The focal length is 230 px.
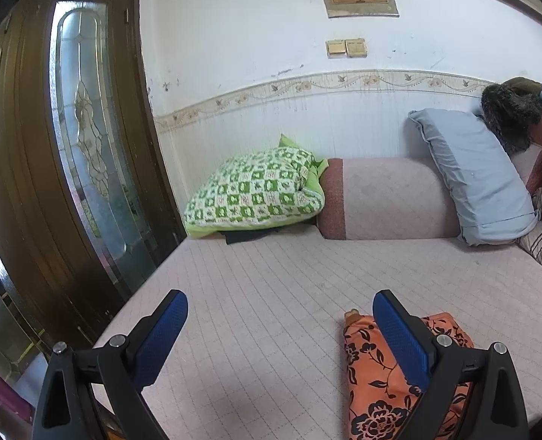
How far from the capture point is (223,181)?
809mm

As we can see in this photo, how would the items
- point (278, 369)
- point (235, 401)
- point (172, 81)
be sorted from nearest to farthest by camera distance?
point (235, 401) → point (278, 369) → point (172, 81)

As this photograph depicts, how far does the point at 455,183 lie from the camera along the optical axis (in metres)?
0.567

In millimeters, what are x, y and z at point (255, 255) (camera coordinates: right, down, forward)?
(-51, 117, 751)

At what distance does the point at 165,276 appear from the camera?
73.2 centimetres

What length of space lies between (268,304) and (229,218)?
0.341 meters

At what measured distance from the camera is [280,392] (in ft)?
1.070

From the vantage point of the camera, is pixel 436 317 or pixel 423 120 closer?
pixel 436 317

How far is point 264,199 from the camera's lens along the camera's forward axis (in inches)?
28.13

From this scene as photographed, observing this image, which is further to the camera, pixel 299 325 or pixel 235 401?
pixel 299 325

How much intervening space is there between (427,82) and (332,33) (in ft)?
1.556

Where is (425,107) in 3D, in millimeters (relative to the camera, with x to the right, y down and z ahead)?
(679, -508, 764)

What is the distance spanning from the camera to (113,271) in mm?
895

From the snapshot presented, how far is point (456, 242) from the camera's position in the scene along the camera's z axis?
1.978 ft

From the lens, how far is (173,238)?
1.322 metres

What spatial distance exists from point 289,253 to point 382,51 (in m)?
0.953

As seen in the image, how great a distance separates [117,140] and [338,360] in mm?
1237

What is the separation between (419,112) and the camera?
732mm

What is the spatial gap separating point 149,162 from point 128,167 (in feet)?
0.495

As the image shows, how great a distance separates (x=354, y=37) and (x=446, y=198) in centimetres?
77.9

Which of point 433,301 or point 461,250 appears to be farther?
point 461,250

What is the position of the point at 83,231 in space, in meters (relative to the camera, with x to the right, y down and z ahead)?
(-0.808, 0.041, 0.750)

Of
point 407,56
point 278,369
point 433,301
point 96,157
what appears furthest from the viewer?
point 96,157
